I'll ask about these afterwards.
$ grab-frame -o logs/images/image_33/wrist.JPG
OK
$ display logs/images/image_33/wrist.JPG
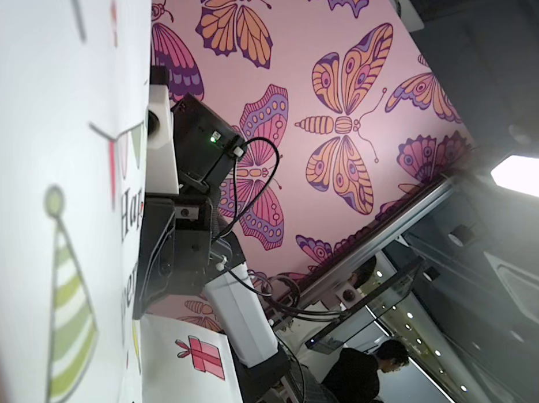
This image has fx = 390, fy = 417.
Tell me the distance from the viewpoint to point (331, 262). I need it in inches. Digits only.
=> 32.9
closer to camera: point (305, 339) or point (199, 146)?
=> point (199, 146)
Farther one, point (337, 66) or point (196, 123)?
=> point (337, 66)
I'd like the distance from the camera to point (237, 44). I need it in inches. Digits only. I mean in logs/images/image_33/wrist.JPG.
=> 27.8
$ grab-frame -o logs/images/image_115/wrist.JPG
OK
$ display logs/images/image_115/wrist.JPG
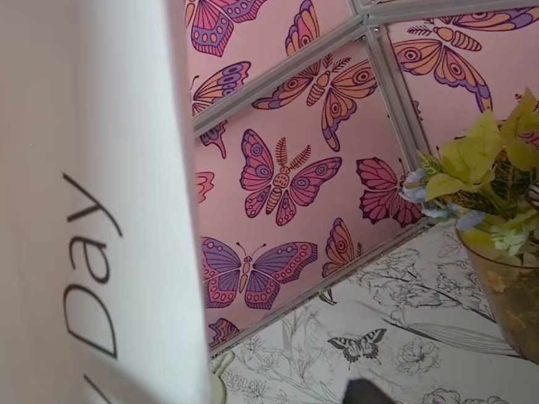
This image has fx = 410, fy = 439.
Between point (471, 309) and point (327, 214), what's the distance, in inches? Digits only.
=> 11.1
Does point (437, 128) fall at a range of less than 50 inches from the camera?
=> Yes.
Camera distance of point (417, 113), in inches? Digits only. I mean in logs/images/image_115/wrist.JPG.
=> 35.5
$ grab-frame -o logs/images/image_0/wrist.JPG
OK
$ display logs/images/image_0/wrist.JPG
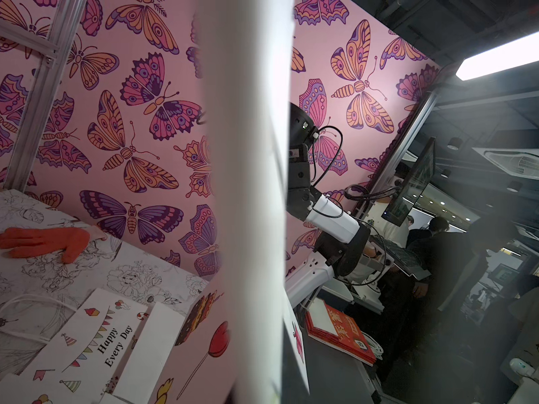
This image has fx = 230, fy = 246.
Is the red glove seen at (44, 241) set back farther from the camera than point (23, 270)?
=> Yes.
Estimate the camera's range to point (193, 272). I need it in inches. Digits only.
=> 31.5
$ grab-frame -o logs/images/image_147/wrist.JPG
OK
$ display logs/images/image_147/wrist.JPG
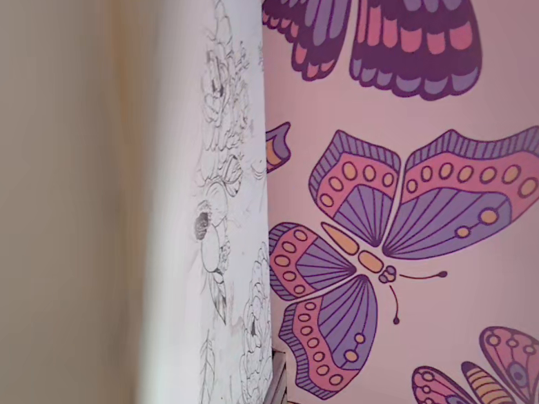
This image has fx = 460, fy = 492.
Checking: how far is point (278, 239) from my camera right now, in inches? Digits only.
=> 18.6
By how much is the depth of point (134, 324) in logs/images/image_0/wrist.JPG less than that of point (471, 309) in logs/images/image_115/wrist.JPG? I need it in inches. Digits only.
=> 9.8
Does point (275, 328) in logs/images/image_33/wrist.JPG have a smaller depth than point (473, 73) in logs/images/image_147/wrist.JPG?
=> No.
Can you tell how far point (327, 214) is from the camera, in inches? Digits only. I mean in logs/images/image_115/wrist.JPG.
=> 37.0
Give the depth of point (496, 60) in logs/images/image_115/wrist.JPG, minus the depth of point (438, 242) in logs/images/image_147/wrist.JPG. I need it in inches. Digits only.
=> 10.0
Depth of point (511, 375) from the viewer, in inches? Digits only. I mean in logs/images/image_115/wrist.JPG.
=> 26.1
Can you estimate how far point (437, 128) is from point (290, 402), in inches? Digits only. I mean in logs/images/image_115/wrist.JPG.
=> 20.7
